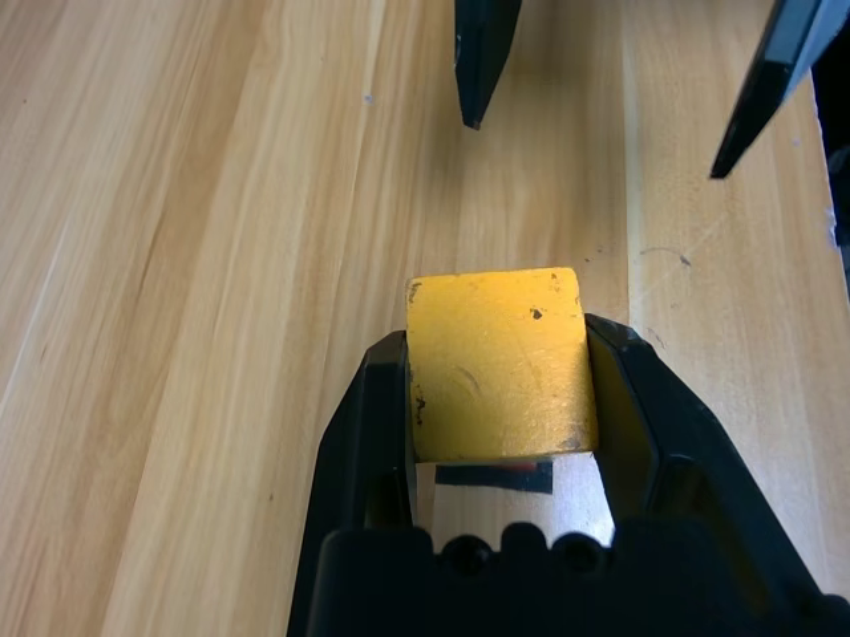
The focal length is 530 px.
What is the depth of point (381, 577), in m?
0.059
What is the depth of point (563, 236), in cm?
25.5
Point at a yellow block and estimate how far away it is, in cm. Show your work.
Position in the image: (497, 339)
Edge pixels: (493, 272), (506, 458)
Size in pixels = sqrt((506 - 493)**2 + (458 - 272)**2) = 186 px
True size ~ 4.2 cm
Distance from the camera = focal length * true size / size in pixels = 530 * 4.2 / 186 = 12.0 cm
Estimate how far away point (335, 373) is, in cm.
24.9
